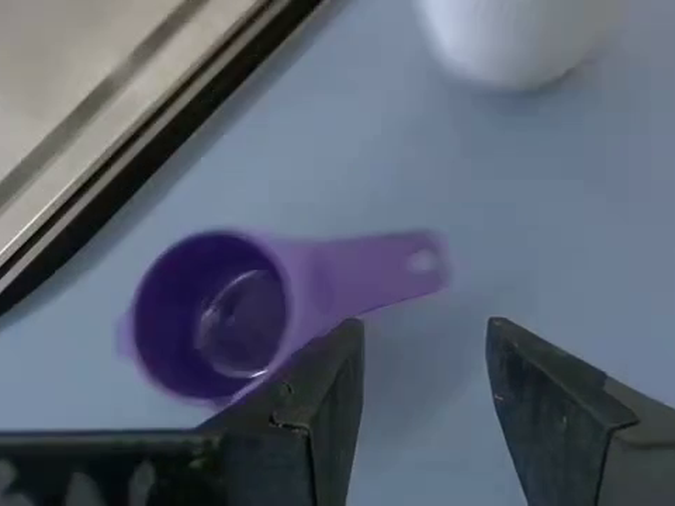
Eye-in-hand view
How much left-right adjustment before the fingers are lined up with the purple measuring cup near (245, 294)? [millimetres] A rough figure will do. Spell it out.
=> Left: eighty-two millimetres.
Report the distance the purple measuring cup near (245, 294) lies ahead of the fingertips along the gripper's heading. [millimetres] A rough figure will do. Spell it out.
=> One hundred fifteen millimetres.
